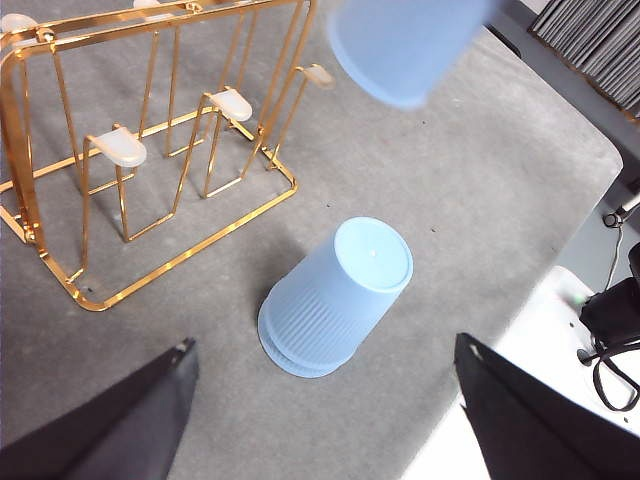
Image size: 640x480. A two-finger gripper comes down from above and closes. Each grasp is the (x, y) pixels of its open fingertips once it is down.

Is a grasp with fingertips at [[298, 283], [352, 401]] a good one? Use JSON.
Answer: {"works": false, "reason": "slips"}

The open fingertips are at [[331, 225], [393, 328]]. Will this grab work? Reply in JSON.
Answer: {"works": true}

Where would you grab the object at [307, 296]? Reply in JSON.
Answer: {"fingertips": [[301, 240], [395, 325]]}

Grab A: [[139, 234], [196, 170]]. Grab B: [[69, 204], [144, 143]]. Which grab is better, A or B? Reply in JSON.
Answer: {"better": "B", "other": "slips"}

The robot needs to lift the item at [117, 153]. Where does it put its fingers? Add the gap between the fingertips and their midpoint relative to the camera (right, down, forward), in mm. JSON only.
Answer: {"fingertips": [[64, 207], [146, 140]], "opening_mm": 68, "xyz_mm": [-126, -40, 262]}

